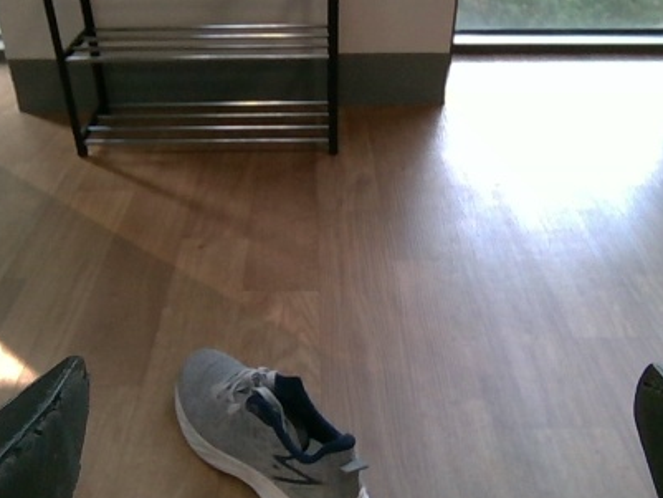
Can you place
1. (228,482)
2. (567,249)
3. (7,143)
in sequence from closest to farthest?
1. (228,482)
2. (567,249)
3. (7,143)

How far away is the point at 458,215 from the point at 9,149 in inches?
34.34

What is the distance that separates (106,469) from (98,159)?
72.4cm

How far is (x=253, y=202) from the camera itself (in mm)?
1101

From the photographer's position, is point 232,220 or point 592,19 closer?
point 232,220

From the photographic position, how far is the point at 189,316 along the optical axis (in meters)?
0.85

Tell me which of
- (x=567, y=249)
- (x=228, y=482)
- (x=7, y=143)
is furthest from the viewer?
(x=7, y=143)

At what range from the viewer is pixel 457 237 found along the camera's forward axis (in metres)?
1.01

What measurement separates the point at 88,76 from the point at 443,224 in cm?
78.4

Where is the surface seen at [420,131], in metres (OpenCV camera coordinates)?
(0.181, -0.240, 1.343)

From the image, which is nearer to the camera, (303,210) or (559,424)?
(559,424)

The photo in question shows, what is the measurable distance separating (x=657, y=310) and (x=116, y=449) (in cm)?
68.9

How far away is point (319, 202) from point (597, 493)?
0.62 meters

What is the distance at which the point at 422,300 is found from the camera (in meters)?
0.88

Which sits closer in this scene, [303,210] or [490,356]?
[490,356]

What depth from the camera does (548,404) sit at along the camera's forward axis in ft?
2.42

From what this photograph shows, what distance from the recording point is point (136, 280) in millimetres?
914

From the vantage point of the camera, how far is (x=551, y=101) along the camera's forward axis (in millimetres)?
1464

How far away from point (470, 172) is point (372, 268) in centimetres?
35.6

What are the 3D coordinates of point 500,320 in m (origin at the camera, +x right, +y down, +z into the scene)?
(0.215, 0.091, 0.852)

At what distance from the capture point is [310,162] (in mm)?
1225

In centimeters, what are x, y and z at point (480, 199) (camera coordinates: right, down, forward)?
(24.9, -8.4, 111.4)

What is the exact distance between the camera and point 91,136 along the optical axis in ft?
4.32
